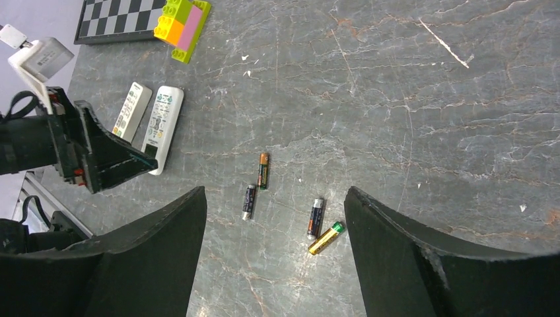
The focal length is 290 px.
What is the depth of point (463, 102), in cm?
24.3
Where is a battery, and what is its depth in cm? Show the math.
Pixel: (335, 230)
Endpoints: (310, 253), (341, 224)
Apparent size = sqrt((341 - 310)**2 + (253 - 224)**2) = 42 px
Real size ~ 4.3 cm
Distance from the camera = focal length * real size / apparent size = 290 * 4.3 / 42 = 29.7 cm
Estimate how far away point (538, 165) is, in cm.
21.3
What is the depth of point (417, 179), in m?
0.254
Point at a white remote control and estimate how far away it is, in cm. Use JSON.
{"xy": [170, 96], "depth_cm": 41.5}
